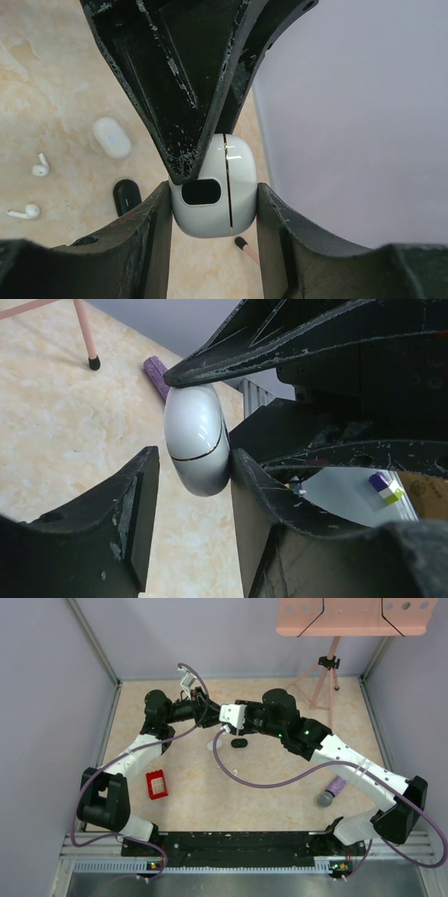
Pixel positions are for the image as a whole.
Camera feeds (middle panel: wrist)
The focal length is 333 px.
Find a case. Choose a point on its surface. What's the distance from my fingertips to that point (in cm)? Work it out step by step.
Where the fingertips would meet: at (191, 457), depth ≈ 14.9 cm
Case: at (196, 438), depth ≈ 12.6 cm
Forward = object depth - fingertip depth = 12.6 - 14.9 = -2.3 cm
Right of the fingertips ≈ 0.2 cm
Down from the fingertips ≈ -1.0 cm
Distance = sqrt(forward^2 + right^2 + down^2) = sqrt((-2.3)^2 + 0.2^2 + (-1.0)^2) = 2.5 cm
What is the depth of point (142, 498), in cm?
10.5
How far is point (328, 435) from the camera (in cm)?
16.0
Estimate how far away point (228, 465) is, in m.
0.136
